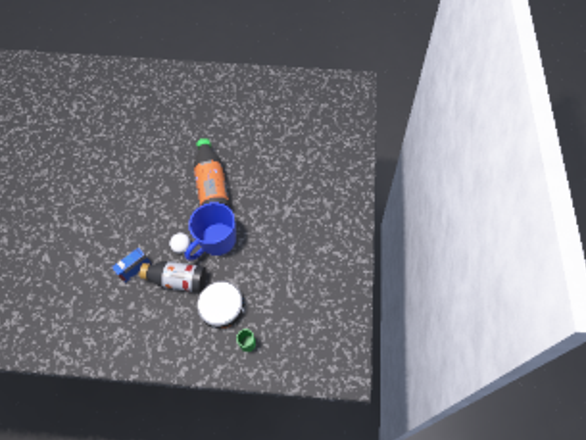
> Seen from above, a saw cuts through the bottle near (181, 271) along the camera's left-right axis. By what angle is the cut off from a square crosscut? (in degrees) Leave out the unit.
77
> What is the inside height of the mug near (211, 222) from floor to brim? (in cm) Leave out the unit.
7
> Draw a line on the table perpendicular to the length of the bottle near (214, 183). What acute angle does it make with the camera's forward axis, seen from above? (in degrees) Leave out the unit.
76
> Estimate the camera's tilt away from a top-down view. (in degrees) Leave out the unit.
27
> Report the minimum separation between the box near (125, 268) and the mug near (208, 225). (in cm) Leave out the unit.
8
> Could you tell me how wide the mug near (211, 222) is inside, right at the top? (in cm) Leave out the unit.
8
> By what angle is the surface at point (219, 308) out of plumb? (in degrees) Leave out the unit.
90
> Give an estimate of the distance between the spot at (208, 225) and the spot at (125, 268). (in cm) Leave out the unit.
18
